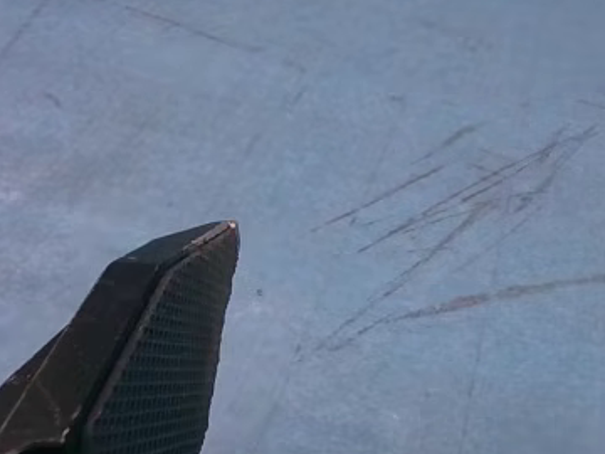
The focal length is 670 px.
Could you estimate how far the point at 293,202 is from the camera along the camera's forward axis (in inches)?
7.03

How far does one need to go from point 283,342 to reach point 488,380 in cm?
4.5

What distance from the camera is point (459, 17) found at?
245mm

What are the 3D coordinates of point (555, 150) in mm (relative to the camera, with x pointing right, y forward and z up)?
(76, 192, 23)

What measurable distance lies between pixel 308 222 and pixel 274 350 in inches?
1.52

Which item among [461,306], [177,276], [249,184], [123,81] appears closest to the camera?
[177,276]

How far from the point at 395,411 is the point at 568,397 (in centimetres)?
3.7

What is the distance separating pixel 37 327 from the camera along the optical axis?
15.3cm

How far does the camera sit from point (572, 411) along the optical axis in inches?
5.28

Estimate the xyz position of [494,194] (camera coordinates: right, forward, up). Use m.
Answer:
(0.054, 0.180, 0.009)

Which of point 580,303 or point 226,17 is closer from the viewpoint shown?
point 580,303

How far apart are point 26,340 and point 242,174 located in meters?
0.067

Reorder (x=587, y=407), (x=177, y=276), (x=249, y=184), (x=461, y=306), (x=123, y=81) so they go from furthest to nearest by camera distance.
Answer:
(x=123, y=81) > (x=249, y=184) > (x=461, y=306) > (x=587, y=407) > (x=177, y=276)

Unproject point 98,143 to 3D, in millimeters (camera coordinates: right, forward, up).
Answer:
(-57, 196, 24)

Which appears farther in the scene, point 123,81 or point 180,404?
point 123,81

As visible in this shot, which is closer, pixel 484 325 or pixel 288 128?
pixel 484 325

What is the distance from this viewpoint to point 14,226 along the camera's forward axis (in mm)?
174

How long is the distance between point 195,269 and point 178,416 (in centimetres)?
1.8

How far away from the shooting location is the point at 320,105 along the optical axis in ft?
0.684

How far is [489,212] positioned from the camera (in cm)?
17.5

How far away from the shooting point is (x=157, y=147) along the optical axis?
19.5 cm

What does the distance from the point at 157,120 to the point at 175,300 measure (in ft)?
0.429

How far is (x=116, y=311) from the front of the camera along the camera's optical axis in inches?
2.96
